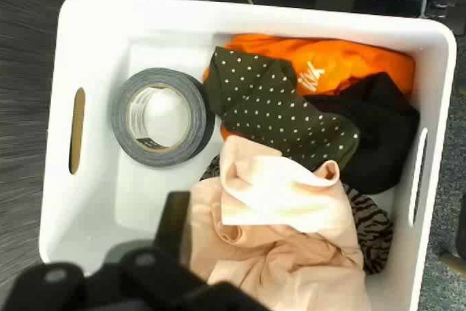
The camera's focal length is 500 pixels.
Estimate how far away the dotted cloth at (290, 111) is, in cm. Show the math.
Actual size ≈ 19.0 cm
Edges: (209, 71), (357, 144)
Apparent size = √((357 - 209)² + (144 - 71)²) = 165 px
Distance from the camera = focal length · actual size / apparent size = 500 · 19.0 / 165 = 57.6 cm
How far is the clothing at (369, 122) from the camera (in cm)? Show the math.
Actual size ≈ 12.1 cm
Edges: (353, 85), (397, 182)
Apparent size = √((397 - 353)² + (182 - 85)²) = 107 px
Distance from the camera = focal length · actual size / apparent size = 500 · 12.1 / 107 = 56.5 cm
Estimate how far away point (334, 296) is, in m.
0.49
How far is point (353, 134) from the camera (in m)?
0.53
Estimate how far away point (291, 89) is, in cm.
54.5
